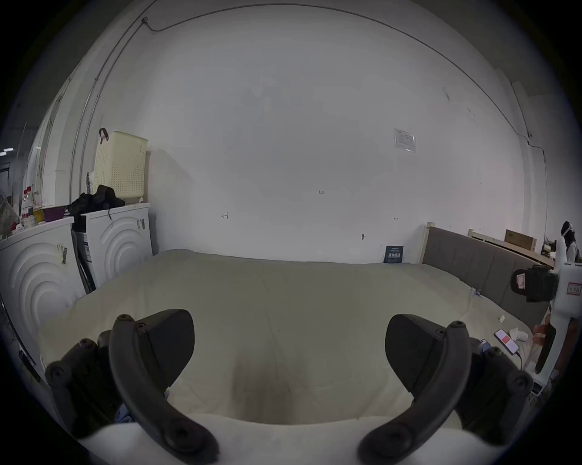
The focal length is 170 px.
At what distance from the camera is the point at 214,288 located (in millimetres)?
677

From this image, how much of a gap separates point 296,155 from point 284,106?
38.0 cm

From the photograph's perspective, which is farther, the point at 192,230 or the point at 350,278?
the point at 192,230

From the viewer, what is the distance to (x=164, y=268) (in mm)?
776

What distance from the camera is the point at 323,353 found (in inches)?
15.54

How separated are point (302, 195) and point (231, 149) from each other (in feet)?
1.910

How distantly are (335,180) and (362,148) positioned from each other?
322 millimetres

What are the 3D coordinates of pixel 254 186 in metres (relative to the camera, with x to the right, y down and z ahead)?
(-0.240, -0.308, 1.087)

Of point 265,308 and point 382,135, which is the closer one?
point 265,308

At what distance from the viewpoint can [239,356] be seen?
361mm

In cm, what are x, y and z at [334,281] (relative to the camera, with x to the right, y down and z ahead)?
(22.6, 25.3, 85.6)

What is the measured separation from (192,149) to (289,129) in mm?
701

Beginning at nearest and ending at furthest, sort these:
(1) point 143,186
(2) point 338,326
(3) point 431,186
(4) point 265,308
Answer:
(2) point 338,326
(4) point 265,308
(1) point 143,186
(3) point 431,186

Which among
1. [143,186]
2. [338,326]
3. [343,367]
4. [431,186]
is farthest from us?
[431,186]

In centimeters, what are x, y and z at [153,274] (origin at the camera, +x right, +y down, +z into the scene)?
(-70.8, 21.1, 68.3)

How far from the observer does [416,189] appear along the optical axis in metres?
1.127

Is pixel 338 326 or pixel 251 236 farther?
pixel 251 236

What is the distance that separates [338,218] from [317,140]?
1.808 ft

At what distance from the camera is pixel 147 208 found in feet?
3.130

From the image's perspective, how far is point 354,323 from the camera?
52.6 centimetres

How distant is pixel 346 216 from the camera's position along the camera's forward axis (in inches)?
45.28

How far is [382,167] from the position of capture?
3.567ft

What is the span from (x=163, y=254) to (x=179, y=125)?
96.2cm
